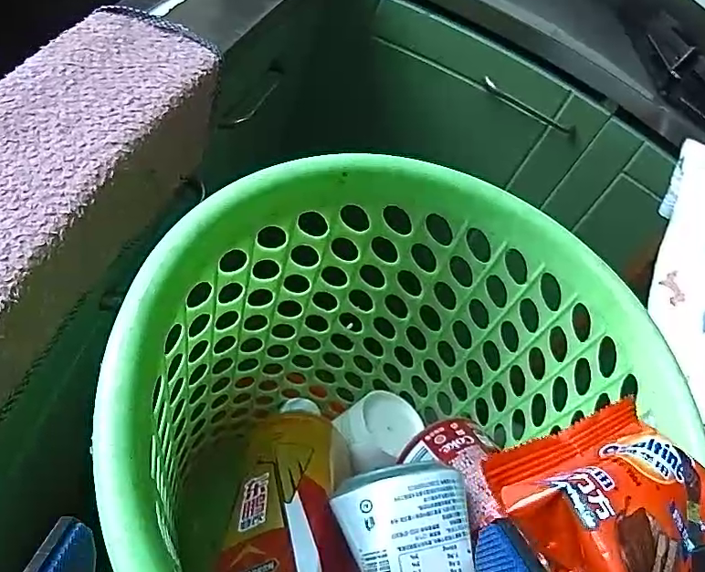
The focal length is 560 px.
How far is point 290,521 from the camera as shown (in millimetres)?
244

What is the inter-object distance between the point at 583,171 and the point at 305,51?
1.298 ft

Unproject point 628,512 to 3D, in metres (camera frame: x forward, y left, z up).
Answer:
(0.139, -0.081, -0.061)

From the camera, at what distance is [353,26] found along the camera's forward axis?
663 mm

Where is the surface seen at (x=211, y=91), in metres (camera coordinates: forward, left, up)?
(0.332, 0.084, 0.124)

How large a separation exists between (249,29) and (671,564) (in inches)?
15.43

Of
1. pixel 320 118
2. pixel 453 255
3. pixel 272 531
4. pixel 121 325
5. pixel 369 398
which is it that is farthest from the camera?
pixel 320 118

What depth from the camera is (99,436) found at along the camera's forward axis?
0.473 feet

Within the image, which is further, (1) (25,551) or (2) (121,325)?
(1) (25,551)

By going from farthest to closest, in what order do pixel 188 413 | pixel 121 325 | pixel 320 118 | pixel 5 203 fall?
pixel 320 118 → pixel 188 413 → pixel 5 203 → pixel 121 325

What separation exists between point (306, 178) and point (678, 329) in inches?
12.25

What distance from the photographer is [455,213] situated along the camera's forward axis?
0.929 feet

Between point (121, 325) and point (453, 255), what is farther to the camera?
point (453, 255)

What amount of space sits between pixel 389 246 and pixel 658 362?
15.5cm

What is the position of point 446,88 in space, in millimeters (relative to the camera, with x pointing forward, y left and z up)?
(697, -124, 259)

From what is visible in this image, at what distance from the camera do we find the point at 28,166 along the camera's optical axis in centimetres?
22.7

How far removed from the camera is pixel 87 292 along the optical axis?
25.7 centimetres

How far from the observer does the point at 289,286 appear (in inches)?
11.32

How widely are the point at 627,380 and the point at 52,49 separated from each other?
1.214ft

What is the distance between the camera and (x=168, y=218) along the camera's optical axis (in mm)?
344

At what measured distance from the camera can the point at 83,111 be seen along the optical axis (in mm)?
260

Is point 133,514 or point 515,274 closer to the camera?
point 133,514

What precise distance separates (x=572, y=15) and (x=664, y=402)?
703 millimetres
